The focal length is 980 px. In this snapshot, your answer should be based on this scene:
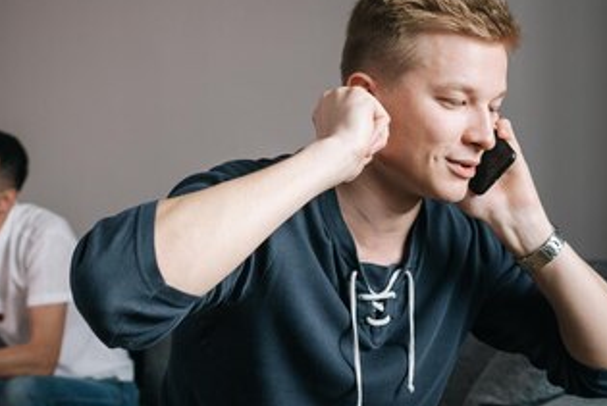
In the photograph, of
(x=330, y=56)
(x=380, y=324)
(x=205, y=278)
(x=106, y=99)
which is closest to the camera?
(x=205, y=278)

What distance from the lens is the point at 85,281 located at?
3.19ft

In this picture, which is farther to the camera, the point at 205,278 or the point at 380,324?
the point at 380,324

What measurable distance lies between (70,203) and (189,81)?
675 mm

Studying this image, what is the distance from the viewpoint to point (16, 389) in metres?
2.13

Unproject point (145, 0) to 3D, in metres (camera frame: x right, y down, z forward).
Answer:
(-0.52, -0.66, 3.24)

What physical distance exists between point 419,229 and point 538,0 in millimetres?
1357

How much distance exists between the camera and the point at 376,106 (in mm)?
1123

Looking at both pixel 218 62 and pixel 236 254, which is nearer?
pixel 236 254

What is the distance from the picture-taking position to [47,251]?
226 cm

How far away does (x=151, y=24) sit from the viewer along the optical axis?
10.6 feet

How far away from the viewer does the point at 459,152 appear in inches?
45.9

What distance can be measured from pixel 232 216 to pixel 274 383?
25 centimetres

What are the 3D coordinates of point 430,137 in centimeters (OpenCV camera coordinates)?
(14, -7, 115)

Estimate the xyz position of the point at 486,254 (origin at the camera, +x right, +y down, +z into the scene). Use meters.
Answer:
(0.24, 0.07, 1.31)

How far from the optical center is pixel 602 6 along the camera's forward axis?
2383 mm

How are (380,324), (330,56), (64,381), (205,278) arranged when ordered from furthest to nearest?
(330,56)
(64,381)
(380,324)
(205,278)

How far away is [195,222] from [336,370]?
281 millimetres

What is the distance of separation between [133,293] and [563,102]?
169 cm

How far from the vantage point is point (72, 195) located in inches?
134

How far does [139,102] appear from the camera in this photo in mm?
3239

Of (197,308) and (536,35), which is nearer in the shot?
(197,308)

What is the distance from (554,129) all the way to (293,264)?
145 cm
